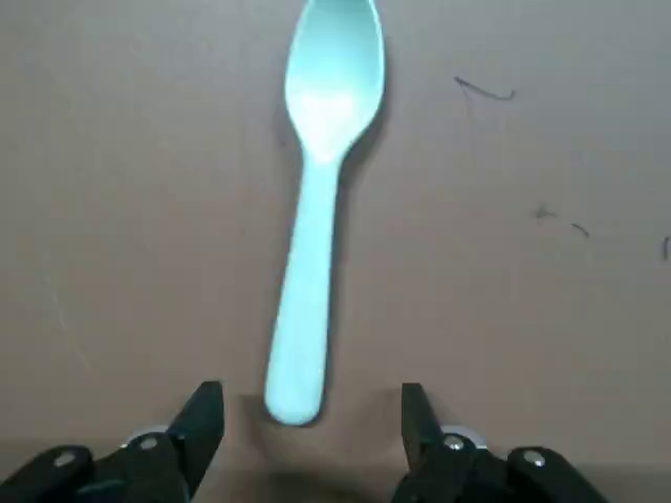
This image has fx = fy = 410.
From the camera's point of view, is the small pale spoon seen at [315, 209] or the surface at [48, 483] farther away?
the small pale spoon seen at [315, 209]
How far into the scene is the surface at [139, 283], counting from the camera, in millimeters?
Depth: 166 millimeters.
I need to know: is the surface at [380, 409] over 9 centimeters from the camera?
Yes.
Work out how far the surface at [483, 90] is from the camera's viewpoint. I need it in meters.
Estimated at 0.138 meters.
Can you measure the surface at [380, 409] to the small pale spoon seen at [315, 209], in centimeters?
I get 8.3 centimeters.
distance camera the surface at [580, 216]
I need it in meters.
I'd say 0.140 meters.
